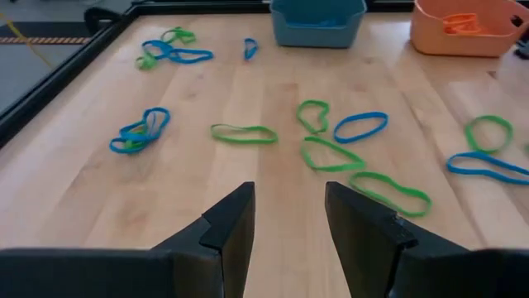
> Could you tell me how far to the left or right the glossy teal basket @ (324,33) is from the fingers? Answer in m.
0.082 m to the right
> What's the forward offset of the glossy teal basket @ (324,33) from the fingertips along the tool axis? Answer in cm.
around 37.7 cm
